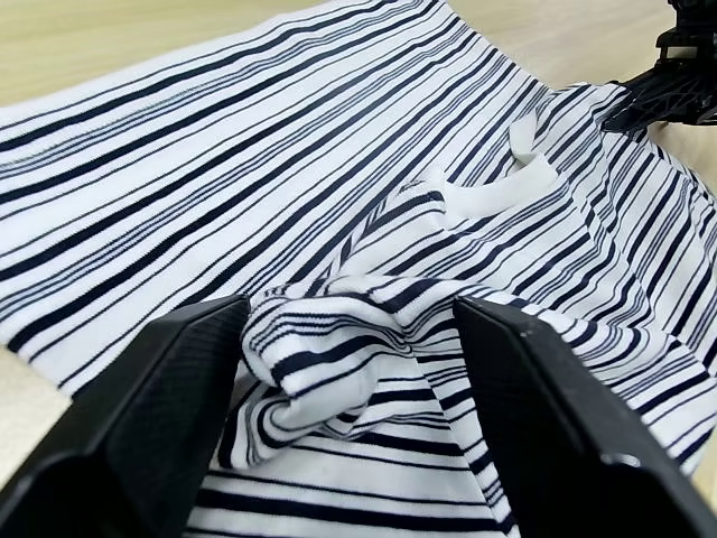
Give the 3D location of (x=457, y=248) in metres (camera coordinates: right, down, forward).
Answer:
(0.039, -0.017, 0.142)

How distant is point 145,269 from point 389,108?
5.91 inches

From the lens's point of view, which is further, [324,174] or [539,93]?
[539,93]

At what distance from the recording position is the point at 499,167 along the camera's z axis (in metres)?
0.198

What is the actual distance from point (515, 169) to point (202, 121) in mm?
168

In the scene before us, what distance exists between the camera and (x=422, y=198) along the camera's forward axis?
0.468 ft

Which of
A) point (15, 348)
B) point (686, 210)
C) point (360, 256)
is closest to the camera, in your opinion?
point (15, 348)

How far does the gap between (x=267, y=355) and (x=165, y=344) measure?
0.027 m

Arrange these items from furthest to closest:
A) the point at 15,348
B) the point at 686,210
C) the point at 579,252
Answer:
the point at 686,210 > the point at 579,252 > the point at 15,348

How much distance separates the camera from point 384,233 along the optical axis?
0.450 ft

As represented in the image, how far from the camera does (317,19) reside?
0.199 m

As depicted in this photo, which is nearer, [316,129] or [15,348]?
[15,348]

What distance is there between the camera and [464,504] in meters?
0.103

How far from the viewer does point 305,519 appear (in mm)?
88

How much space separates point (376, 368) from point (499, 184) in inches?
5.27

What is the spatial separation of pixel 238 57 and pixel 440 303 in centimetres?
15.4

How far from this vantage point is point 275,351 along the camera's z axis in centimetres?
8.5

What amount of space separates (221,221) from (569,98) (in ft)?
0.821

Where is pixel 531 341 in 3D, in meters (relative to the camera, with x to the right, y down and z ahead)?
(0.031, 0.010, 0.064)

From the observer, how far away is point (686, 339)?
0.611ft

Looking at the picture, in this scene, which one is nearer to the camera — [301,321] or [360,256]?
[301,321]

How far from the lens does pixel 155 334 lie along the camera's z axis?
0.215ft

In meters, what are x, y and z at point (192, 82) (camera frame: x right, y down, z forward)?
(-0.074, -0.088, 0.146)
